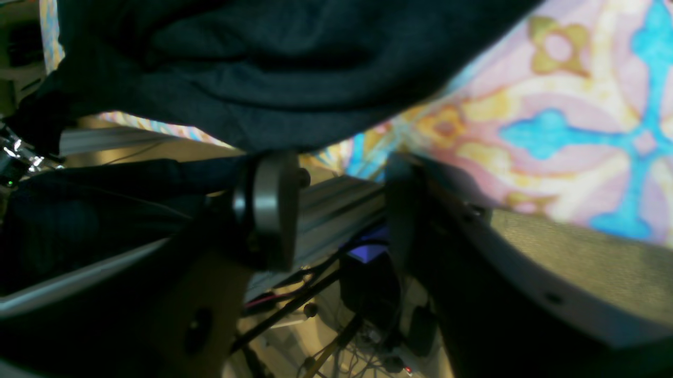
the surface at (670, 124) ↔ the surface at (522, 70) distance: 3.4 cm
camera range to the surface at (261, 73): 14.1 cm
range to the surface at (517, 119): 8.3 cm
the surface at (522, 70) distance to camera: 7.9 cm
